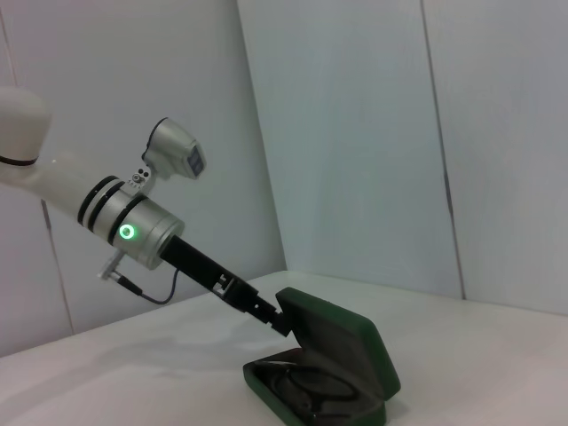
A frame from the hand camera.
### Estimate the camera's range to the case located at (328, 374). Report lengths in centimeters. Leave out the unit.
45.8

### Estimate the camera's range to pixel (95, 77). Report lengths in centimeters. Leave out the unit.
79.6

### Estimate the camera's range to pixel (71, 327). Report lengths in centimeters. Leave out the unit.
79.4

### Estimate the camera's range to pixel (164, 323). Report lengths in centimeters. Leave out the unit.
75.7

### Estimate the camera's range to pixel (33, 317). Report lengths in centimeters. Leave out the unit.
76.6

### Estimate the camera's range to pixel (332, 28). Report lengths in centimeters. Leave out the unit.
72.9

